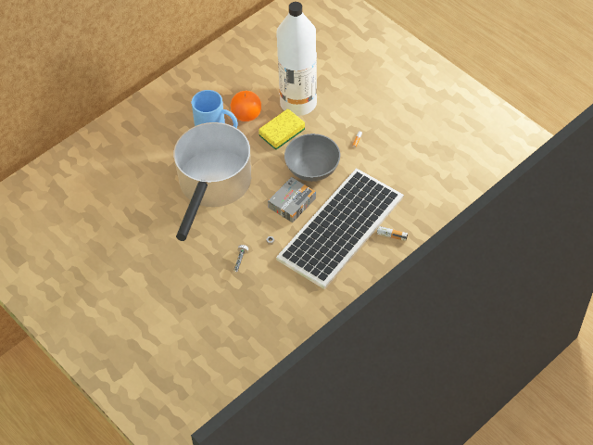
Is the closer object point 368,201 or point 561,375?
point 368,201

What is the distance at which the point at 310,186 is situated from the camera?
265.7cm

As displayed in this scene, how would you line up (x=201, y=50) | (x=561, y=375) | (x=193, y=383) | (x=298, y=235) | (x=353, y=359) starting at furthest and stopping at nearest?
(x=561, y=375) → (x=201, y=50) → (x=298, y=235) → (x=193, y=383) → (x=353, y=359)

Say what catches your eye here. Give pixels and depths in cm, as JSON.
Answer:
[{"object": "keyboard", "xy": [339, 228], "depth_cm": 256.7}, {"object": "box", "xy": [292, 199], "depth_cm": 260.2}]

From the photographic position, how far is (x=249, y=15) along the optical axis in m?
3.052

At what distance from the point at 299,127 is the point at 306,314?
0.495 metres

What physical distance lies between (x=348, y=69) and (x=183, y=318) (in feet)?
2.595

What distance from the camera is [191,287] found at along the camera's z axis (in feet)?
8.220

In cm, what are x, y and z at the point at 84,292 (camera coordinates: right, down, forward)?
(-45.2, 14.9, 250.4)

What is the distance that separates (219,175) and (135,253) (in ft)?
0.893

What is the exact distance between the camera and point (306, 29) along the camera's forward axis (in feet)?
8.477

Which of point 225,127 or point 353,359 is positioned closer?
point 353,359

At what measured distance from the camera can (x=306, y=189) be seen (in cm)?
261.8

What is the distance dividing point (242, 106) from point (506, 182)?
82.6 centimetres

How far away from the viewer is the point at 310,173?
267.3 cm

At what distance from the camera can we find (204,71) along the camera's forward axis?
2.869m

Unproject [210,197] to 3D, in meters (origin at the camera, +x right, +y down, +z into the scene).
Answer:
(-0.190, -0.056, 2.597)

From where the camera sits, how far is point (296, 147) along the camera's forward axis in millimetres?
2688
